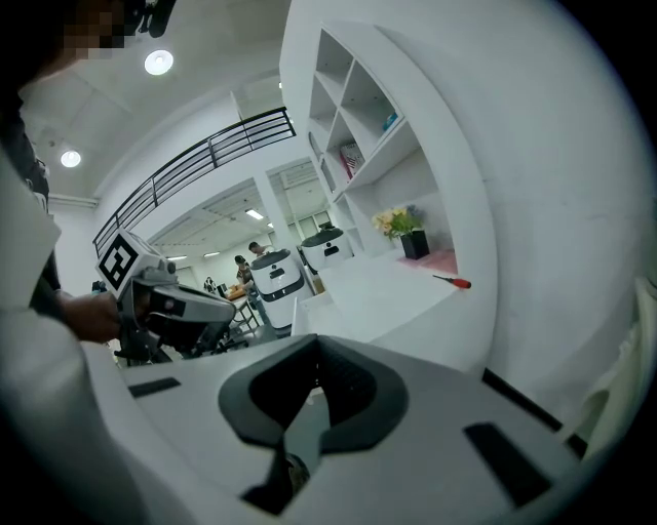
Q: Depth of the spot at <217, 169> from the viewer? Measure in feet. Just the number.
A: 7.1
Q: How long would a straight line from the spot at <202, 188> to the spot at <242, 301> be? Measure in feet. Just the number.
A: 7.3
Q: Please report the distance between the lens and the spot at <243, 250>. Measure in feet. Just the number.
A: 15.2
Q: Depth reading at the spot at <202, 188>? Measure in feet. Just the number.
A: 7.2
